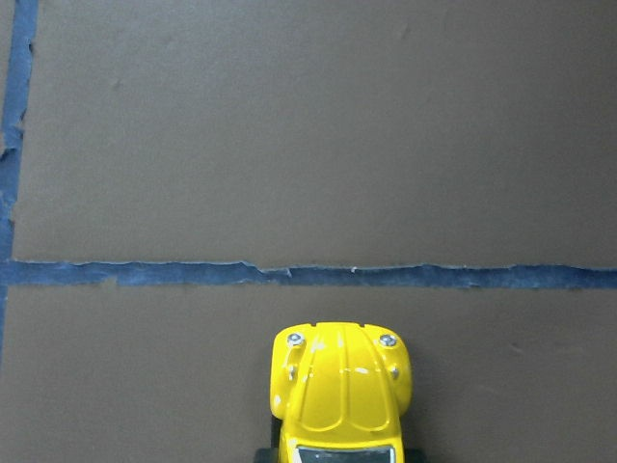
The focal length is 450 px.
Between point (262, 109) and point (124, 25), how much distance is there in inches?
2.80

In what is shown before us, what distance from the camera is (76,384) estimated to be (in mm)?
169

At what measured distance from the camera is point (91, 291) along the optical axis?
6.87 inches

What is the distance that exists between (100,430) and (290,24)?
0.181m

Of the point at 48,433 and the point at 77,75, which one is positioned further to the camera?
the point at 77,75

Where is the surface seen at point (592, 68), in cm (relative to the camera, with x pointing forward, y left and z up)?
(19.5, -12.4, 7.2)

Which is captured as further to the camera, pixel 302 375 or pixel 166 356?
pixel 166 356

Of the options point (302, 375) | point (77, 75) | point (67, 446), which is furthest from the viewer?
point (77, 75)

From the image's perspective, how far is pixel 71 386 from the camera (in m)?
0.169

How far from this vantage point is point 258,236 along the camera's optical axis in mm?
179

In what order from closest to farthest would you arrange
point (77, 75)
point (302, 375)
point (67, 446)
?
point (302, 375) < point (67, 446) < point (77, 75)

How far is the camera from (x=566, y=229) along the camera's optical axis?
183mm

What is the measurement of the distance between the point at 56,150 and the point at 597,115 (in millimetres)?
228

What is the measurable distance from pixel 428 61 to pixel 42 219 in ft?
0.567

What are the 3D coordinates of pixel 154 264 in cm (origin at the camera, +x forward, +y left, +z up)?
(17.7, 6.1, -1.2)

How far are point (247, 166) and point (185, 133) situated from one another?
0.029 metres

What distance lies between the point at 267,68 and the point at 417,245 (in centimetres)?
9.8

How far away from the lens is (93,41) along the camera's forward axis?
0.192 meters

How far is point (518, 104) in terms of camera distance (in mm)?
191

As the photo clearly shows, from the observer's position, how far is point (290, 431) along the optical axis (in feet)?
0.448

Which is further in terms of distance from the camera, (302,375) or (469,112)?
(469,112)

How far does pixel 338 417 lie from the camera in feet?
0.444

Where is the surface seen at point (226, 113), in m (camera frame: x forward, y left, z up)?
(0.188, 0.035, 0.051)
